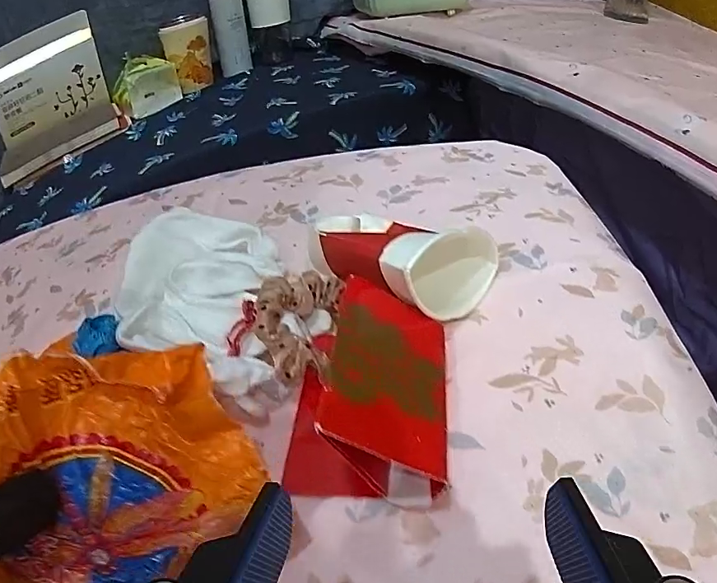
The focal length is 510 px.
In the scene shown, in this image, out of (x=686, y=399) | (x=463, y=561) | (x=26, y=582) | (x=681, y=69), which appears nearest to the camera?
(x=26, y=582)

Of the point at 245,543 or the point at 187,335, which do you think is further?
the point at 187,335

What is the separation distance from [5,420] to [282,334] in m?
0.13

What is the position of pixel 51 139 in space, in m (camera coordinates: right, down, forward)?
(-0.500, -0.261, 0.695)

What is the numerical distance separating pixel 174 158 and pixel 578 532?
24.53 inches

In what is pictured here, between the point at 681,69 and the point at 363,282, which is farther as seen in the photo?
the point at 681,69

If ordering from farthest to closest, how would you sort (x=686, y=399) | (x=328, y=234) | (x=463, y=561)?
(x=328, y=234) > (x=686, y=399) > (x=463, y=561)

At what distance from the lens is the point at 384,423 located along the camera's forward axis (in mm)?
183

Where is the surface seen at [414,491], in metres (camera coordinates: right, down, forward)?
(0.022, 0.081, 0.196)

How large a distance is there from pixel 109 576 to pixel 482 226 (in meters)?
0.29

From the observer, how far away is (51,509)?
0.416 feet

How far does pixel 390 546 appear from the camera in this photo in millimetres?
179

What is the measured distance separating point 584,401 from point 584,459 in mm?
31

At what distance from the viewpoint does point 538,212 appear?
0.33 metres

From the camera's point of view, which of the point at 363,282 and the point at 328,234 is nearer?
the point at 363,282

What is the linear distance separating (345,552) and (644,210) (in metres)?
0.58

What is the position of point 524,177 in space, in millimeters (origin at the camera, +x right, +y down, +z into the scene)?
(129, -94, 386)

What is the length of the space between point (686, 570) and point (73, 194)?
706 mm

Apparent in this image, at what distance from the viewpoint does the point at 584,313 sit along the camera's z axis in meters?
0.26

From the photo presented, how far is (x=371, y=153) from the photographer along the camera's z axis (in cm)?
44.0

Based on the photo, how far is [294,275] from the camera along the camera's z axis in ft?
1.05

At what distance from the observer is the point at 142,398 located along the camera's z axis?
165mm

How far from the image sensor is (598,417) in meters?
0.21
